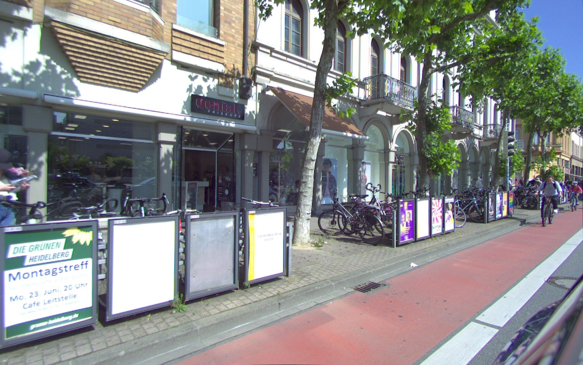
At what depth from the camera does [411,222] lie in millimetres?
6652

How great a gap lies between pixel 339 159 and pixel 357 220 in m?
6.92

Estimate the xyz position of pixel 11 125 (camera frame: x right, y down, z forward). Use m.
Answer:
(-5.88, -1.09, 6.43)

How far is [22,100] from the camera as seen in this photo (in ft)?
19.2

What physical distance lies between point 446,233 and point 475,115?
18.4 metres

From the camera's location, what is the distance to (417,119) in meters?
10.3

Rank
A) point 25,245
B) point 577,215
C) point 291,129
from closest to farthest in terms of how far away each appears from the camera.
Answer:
point 25,245
point 291,129
point 577,215

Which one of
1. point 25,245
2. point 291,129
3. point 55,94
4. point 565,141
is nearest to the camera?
point 25,245

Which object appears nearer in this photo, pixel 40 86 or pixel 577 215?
pixel 40 86

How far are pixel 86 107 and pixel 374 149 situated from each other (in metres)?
12.4

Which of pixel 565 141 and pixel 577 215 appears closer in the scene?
pixel 577 215

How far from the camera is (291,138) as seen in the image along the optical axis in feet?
34.4

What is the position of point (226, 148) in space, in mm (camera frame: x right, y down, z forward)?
(-2007, -954, 9830)

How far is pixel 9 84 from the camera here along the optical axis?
572cm

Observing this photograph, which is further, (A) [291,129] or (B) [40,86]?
(A) [291,129]

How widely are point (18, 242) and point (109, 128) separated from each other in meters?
6.78

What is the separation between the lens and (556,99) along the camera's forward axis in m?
14.9

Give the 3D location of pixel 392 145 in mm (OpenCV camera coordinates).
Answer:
(4988, -1538, 14388)

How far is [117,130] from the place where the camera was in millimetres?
12205

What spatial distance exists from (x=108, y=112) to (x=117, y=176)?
245 centimetres

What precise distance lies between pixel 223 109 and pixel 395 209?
527cm

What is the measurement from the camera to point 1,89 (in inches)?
213

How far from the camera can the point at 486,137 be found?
2219cm
